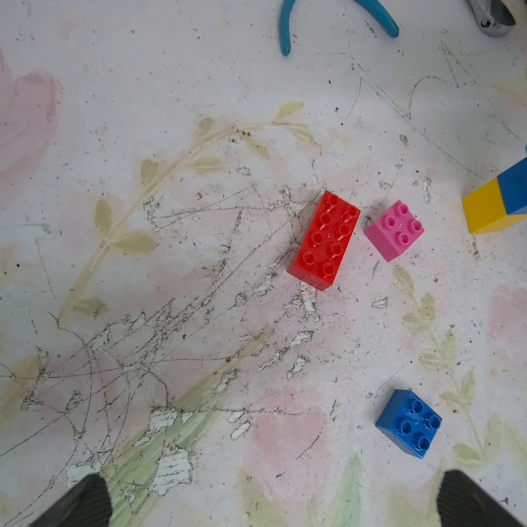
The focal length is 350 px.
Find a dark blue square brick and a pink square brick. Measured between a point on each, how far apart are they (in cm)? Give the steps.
Dark blue square brick: at (408, 423), depth ~ 23.6 cm
Pink square brick: at (394, 230), depth ~ 26.9 cm
Gap across the image ~ 12.9 cm
Depth gap = 26.9 - 23.6 = 3.3 cm
Straight-line distance = sqrt(gap across the image**2 + depth gap**2) = sqrt(12.9**2 + 3.3**2) = 13.3 cm
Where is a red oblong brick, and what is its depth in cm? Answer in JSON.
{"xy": [324, 240], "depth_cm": 24.9}
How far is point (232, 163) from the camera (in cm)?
26.9
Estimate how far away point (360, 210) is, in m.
0.265
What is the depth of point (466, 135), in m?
0.330
